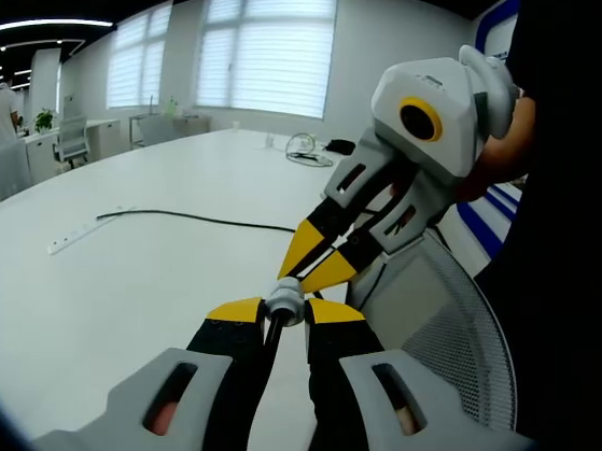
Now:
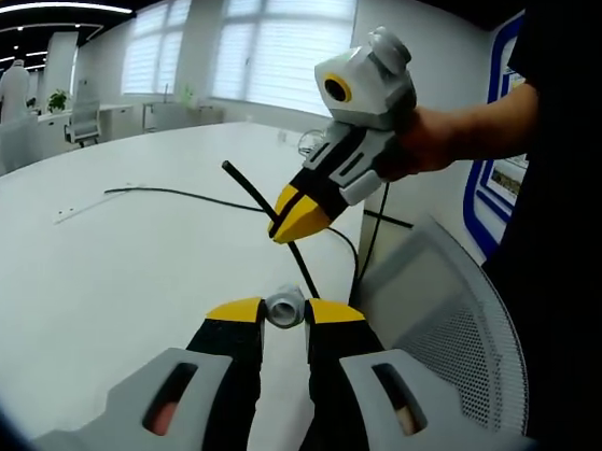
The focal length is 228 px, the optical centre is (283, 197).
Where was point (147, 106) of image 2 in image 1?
[133, 119]
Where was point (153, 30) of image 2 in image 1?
[135, 42]
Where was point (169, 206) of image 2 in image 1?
[162, 228]
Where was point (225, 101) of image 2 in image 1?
[211, 109]
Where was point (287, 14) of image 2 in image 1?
[267, 17]
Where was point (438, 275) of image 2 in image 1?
[431, 285]
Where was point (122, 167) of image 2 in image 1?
[112, 189]
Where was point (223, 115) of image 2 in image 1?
[210, 124]
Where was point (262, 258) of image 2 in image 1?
[257, 277]
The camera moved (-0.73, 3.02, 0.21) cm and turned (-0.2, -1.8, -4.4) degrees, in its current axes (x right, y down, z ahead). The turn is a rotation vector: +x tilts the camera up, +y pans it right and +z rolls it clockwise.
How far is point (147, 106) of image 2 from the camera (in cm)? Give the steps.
In image 1: (133, 119)
Lens distortion: too large to triangulate
Depth by eye ≈ 277.4 cm
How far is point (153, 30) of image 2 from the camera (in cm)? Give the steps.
In image 1: (135, 42)
Lens distortion: too large to triangulate
Depth by eye ≈ 285.5 cm
